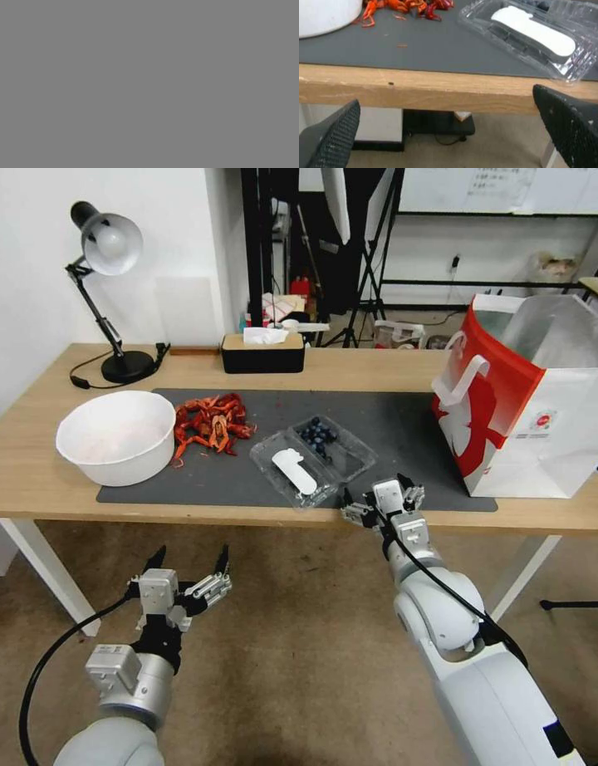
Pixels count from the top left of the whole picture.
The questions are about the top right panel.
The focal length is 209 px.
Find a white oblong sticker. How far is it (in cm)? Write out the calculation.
Location: (533, 29)
Opposite edges: (498, 10), (574, 50)
Apparent size = sqrt((574 - 498)^2 + (50 - 10)^2) = 86 px
Physical size ≈ 12.2 cm
Distance from the camera = focal length * physical size / apparent size = 209 * 12.2 / 86 = 29.6 cm
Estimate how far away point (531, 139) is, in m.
1.34
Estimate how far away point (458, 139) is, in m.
1.29
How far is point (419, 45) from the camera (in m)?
0.29
